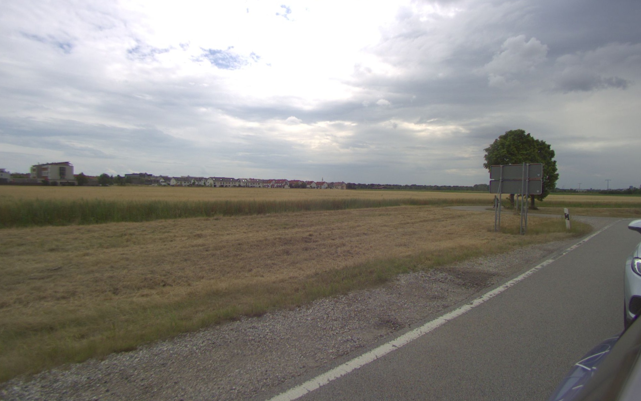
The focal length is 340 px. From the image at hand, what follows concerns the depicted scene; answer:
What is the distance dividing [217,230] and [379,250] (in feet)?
21.4

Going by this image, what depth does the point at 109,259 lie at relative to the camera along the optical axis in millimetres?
7317

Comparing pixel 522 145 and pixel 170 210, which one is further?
pixel 522 145

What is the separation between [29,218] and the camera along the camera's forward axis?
13089 mm

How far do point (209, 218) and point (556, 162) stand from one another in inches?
1643

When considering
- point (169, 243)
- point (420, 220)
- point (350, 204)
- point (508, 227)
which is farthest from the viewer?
point (350, 204)

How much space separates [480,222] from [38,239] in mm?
18527

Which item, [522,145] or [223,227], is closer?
[223,227]

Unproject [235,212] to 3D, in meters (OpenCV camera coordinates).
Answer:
(-5.22, 0.68, 20.66)

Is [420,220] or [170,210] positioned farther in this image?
[420,220]

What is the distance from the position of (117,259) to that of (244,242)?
131 inches

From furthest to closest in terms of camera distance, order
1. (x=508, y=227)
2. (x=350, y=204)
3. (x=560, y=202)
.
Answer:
(x=560, y=202), (x=350, y=204), (x=508, y=227)

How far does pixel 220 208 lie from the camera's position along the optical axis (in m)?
20.6

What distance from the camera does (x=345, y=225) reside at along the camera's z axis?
49.8ft

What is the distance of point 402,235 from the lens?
496 inches

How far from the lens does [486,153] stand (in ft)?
124

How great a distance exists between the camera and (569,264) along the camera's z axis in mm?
7331

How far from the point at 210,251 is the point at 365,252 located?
3.98 meters

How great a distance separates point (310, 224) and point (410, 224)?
5154mm

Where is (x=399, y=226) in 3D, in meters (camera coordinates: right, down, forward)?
(3.64, 1.16, 15.83)

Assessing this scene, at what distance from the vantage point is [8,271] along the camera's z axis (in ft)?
20.0

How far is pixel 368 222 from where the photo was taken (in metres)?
16.9

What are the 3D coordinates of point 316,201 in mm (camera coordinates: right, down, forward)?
(-345, 113, 27098)
